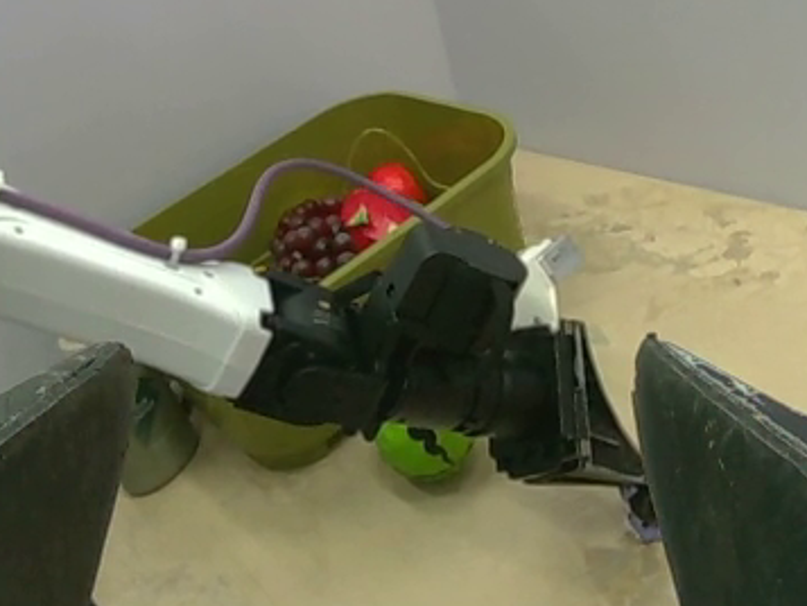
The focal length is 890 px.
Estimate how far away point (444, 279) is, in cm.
48.7
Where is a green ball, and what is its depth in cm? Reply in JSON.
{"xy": [421, 453], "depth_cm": 68.4}
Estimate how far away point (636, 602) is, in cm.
58.8
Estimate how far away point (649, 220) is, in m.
0.929
